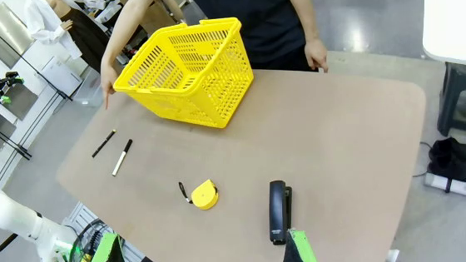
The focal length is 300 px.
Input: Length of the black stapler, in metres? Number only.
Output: 0.118
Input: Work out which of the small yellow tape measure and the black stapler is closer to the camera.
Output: black stapler
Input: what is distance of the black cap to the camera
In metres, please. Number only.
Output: 0.977
